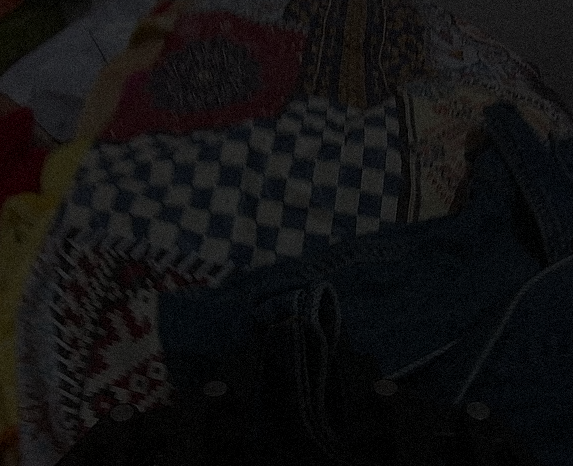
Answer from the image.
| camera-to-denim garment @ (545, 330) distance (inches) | 4 |
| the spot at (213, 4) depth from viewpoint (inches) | 12 |
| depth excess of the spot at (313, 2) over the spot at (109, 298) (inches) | 7 |
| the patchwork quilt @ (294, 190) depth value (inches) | 7 |
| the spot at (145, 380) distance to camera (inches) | 5 |
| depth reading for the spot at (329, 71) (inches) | 11 |
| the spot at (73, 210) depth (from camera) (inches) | 6 |
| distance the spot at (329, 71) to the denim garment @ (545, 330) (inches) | 11 |
